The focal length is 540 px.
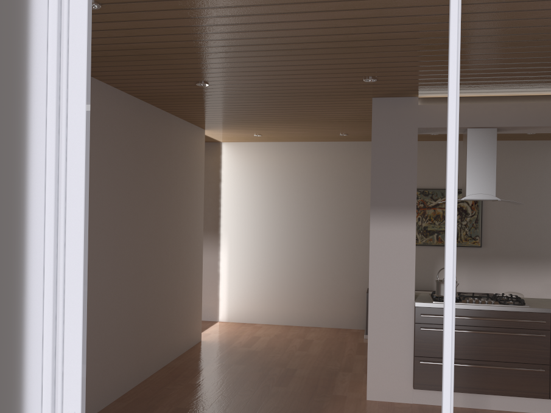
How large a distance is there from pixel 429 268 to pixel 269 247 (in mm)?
2312

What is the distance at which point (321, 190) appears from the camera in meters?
7.84

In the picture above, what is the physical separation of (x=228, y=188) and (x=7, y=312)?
6540mm

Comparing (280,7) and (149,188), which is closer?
(280,7)

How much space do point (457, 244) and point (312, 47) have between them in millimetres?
4905

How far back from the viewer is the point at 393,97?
15.6 feet

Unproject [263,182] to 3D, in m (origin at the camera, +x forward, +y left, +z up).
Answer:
(8.01, 0.18, 0.36)

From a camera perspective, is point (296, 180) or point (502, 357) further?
point (296, 180)

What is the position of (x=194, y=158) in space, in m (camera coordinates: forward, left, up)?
(6.57, 0.98, 0.58)

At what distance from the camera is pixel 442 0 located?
8.54 ft

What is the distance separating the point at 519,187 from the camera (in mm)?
7297

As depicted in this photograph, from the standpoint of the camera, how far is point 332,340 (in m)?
6.99

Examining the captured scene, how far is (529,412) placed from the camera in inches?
178

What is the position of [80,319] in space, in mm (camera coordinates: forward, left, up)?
(1594, 573, -333)

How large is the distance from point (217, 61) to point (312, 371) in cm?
340

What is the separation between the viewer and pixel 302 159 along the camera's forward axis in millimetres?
7901

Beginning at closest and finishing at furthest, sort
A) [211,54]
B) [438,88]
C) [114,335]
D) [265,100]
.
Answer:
[211,54] < [438,88] < [114,335] < [265,100]

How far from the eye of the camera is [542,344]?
4427mm

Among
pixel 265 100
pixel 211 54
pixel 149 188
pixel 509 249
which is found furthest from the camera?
pixel 509 249

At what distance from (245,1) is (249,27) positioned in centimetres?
38

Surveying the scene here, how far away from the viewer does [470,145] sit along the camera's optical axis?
4711mm

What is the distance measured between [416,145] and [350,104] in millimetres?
792

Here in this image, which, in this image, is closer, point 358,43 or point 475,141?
point 358,43
